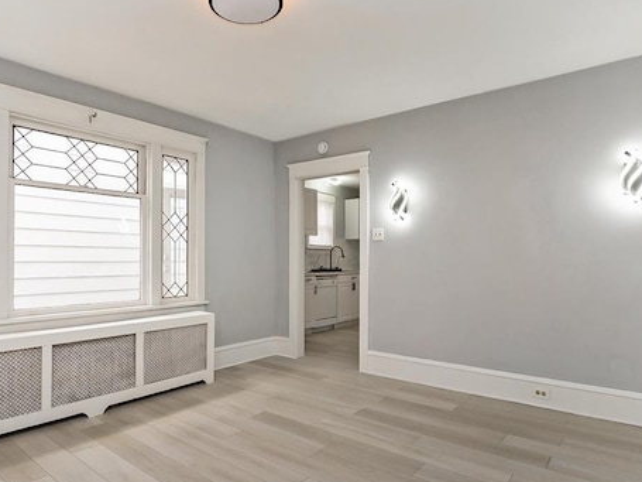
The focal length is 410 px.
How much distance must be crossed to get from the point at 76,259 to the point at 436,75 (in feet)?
11.3

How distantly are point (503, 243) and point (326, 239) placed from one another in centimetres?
469

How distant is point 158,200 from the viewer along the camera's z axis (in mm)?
4037

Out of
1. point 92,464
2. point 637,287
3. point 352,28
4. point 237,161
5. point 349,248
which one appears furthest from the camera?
point 349,248

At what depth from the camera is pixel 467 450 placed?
108 inches

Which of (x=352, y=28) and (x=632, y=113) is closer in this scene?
(x=352, y=28)

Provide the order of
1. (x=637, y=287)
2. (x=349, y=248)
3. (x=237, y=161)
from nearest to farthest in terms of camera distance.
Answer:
(x=637, y=287), (x=237, y=161), (x=349, y=248)

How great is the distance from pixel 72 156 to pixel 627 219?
14.8ft

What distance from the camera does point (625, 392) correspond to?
332 centimetres

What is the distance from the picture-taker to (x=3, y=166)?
294 cm

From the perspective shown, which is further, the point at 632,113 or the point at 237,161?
the point at 237,161

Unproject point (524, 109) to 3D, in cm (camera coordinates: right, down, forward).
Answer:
(173, -112, 384)

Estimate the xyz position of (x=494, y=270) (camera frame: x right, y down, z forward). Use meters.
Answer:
(1.55, 0.28, 3.92)

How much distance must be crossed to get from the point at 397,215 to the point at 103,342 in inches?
121

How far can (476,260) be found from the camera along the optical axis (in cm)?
402

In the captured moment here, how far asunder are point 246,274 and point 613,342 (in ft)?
11.6

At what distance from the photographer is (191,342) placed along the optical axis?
3.89 m

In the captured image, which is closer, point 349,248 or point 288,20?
point 288,20

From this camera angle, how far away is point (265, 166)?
536cm

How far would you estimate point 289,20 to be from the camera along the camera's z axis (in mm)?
2658

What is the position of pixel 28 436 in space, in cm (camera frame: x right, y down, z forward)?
(-206, 137, 265)

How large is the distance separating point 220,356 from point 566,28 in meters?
4.16

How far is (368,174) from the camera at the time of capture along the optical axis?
467 cm
